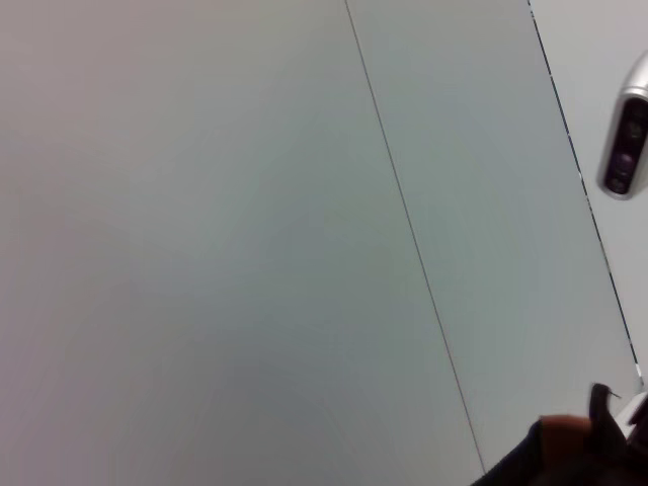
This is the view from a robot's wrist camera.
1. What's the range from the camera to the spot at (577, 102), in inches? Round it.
32 inches
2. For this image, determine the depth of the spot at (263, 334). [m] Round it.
0.48 metres
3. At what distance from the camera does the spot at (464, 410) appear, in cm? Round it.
63 centimetres
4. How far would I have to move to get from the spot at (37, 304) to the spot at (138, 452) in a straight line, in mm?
118 millimetres
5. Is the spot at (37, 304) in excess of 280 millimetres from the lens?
yes
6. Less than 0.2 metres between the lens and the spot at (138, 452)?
no
